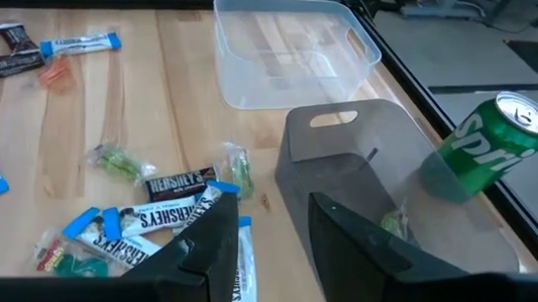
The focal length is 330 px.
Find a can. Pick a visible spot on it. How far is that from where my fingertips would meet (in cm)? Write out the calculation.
Where the fingertips would meet: pixel (281, 209), depth: about 10.9 cm
Can: pixel (501, 135), depth: about 30.0 cm
Ahead = object depth - fingertip depth = 30.0 - 10.9 = 19.1 cm
Right of the fingertips: about 22.2 cm
Down from the fingertips: about -3.5 cm
Total distance = sqrt(ahead^2 + right^2 + down^2) = sqrt(19.1^2 + 22.2^2 + (-3.5)^2) = 29.5 cm
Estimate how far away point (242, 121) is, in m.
0.404
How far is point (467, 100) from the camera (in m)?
1.968
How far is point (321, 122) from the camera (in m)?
0.346
